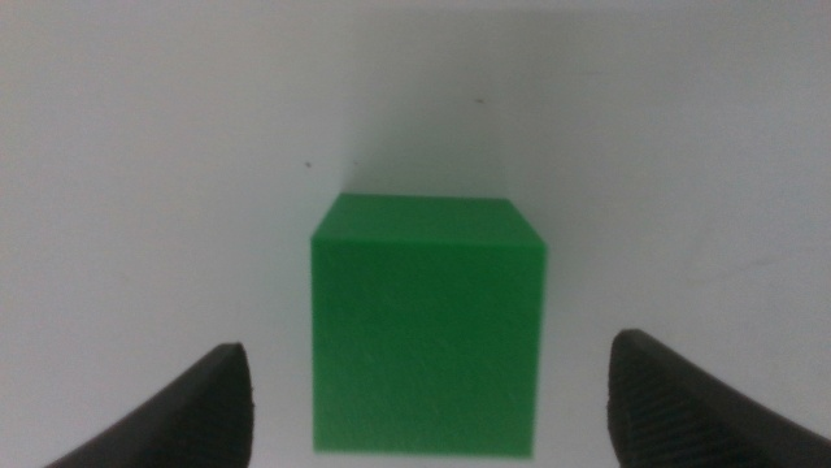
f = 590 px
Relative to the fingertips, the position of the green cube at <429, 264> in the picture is higher.
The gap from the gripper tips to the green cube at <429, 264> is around 1 in.
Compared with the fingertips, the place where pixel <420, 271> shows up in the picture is higher.
